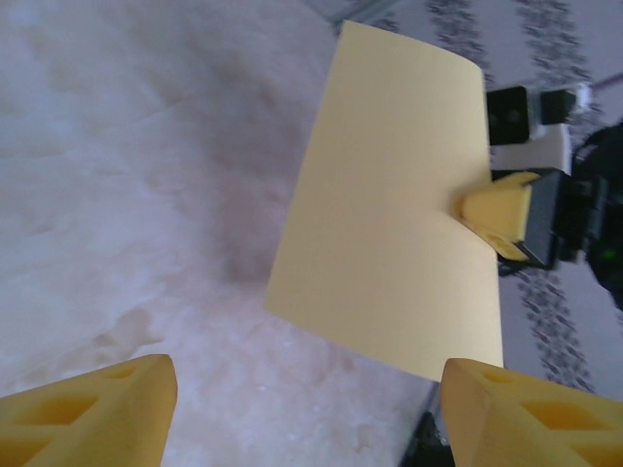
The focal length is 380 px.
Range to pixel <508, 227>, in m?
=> 0.22 m
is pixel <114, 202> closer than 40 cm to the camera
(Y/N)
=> Y
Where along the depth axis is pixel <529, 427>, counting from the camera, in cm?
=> 6 cm
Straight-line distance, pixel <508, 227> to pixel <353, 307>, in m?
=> 0.10 m
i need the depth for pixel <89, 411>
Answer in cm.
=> 7 cm
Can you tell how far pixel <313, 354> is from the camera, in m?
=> 0.39 m
